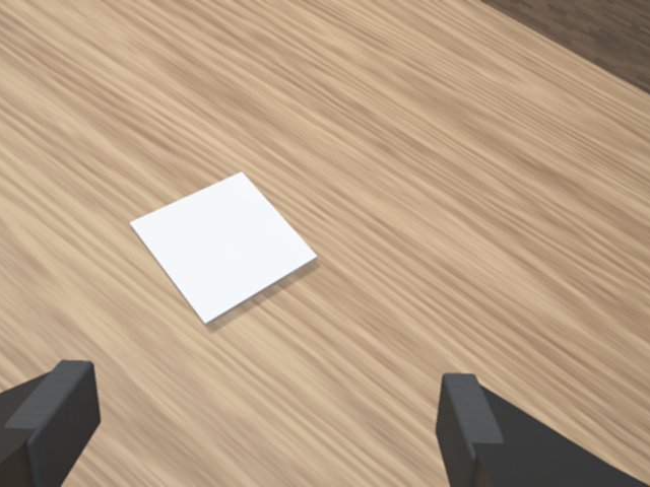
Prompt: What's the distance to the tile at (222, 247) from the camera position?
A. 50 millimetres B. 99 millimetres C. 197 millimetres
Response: C.

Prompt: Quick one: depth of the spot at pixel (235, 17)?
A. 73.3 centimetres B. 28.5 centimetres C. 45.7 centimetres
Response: B.

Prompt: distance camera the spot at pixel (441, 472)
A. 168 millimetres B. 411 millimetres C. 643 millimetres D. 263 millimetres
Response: A.

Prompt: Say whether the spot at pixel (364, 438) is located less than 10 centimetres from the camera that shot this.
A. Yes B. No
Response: B.

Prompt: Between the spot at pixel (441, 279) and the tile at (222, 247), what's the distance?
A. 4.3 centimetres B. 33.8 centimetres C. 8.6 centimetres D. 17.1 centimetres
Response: C.

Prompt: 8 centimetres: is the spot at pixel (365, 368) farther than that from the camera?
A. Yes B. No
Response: A.

